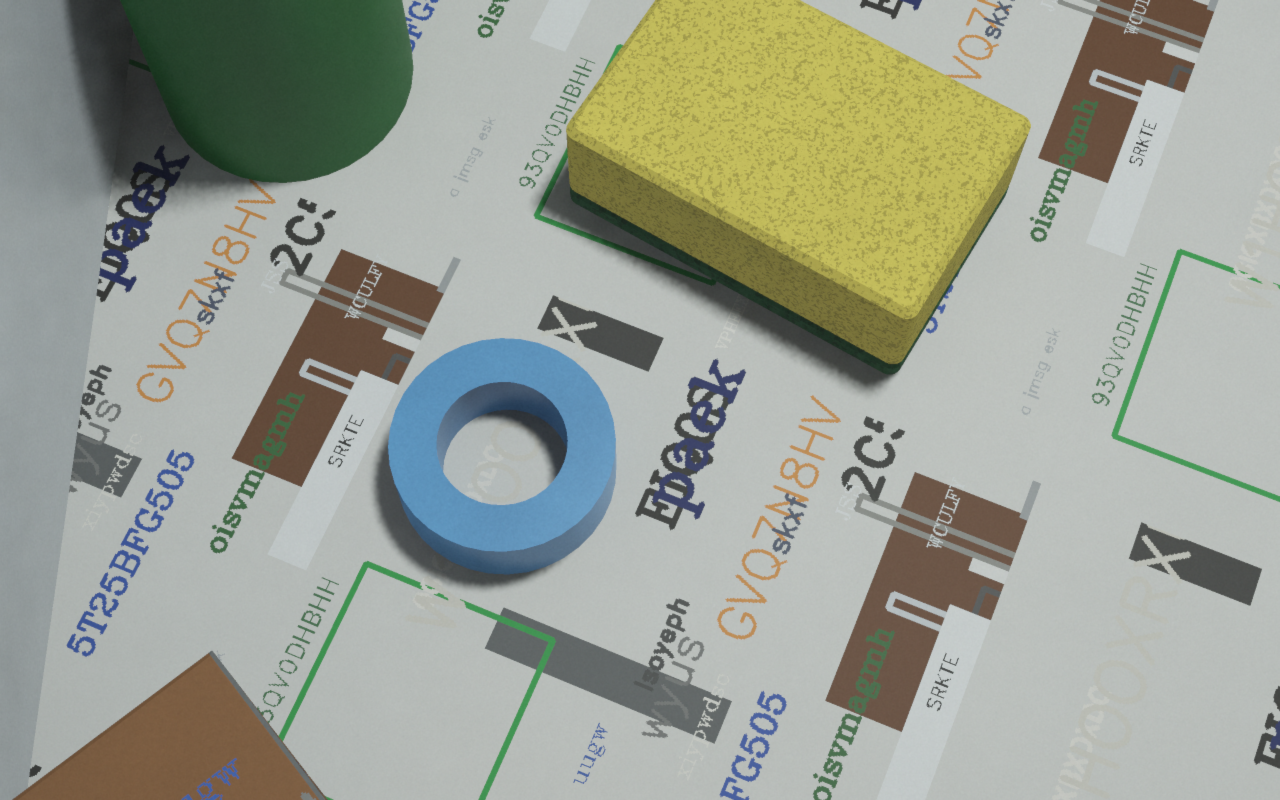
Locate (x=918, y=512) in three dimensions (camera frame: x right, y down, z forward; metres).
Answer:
(0.070, 0.028, 0.506)

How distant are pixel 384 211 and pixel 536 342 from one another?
6.5 cm

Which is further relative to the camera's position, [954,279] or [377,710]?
[954,279]

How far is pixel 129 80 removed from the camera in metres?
0.55

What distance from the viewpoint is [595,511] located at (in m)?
0.49

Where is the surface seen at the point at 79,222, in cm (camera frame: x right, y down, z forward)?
(-14.1, -4.5, 51.1)

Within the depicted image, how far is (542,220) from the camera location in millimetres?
536

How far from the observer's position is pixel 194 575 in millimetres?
500

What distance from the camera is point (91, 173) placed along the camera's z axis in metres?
0.52

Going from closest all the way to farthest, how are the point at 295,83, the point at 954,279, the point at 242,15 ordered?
the point at 242,15, the point at 295,83, the point at 954,279

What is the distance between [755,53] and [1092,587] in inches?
6.20

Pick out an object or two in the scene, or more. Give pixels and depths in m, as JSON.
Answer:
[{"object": "sponge", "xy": [796, 165], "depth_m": 0.499}]

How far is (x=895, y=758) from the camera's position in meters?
0.48

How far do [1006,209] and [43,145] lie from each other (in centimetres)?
24.6

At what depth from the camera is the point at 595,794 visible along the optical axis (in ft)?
1.58

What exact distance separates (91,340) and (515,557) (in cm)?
12.9

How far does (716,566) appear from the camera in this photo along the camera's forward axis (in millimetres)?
501

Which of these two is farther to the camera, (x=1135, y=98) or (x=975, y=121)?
(x=1135, y=98)
